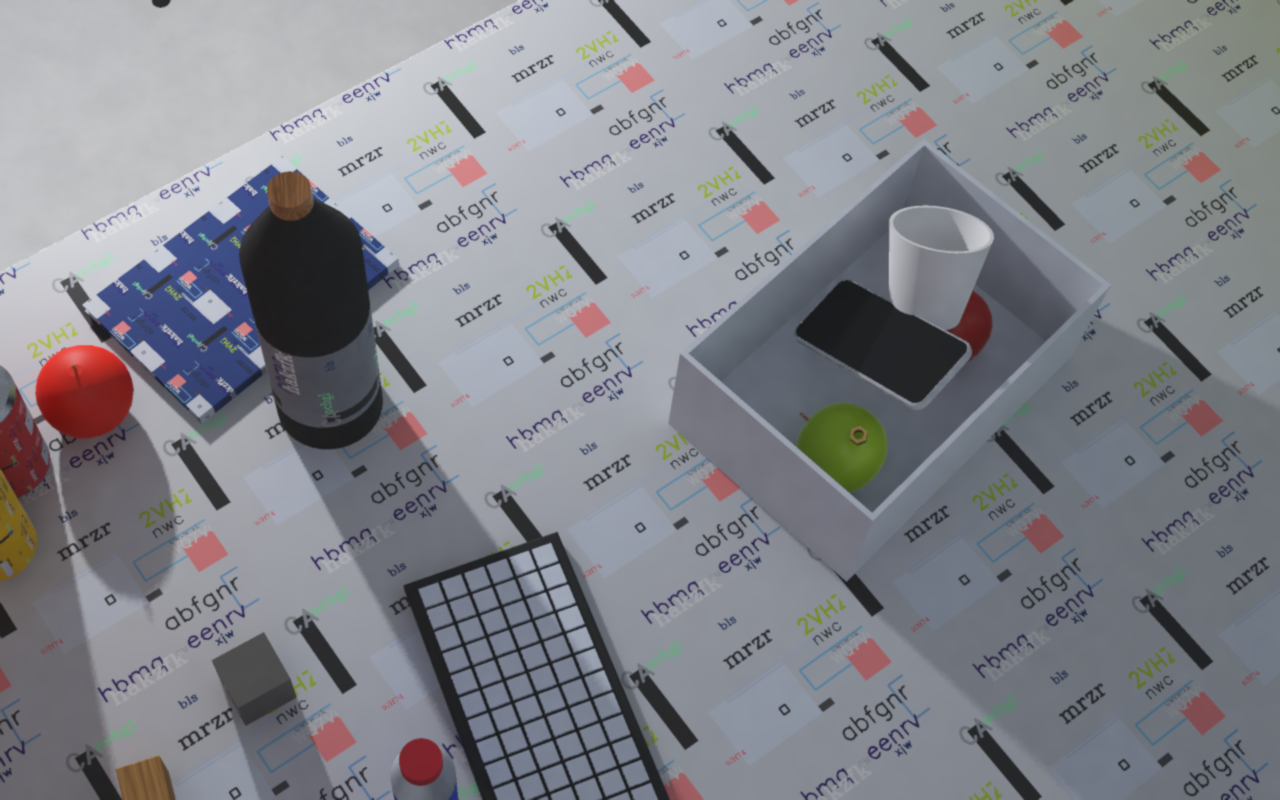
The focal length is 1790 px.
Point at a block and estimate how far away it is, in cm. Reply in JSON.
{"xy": [254, 678], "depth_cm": 133.2}
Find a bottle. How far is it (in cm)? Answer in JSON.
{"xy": [312, 315], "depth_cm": 128.4}
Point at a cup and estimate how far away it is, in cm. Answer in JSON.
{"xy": [935, 272], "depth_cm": 141.2}
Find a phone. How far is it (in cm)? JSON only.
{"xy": [883, 344], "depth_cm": 143.9}
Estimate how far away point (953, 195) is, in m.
1.523
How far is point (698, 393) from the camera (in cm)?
142.1
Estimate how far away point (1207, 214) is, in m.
1.640
